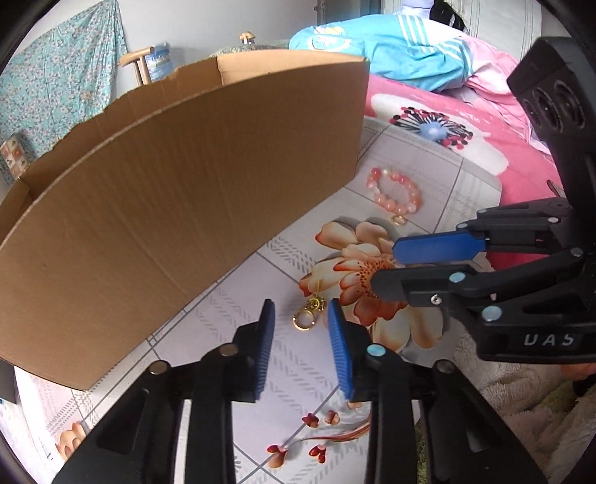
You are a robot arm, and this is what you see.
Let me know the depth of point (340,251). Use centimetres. 15.9 centimetres.
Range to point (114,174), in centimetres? 6.0 centimetres.
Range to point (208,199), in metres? 0.103 metres.
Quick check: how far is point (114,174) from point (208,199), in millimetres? 48 millimetres.
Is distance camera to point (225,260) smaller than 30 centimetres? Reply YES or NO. YES.
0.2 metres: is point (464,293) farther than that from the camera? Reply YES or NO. NO.
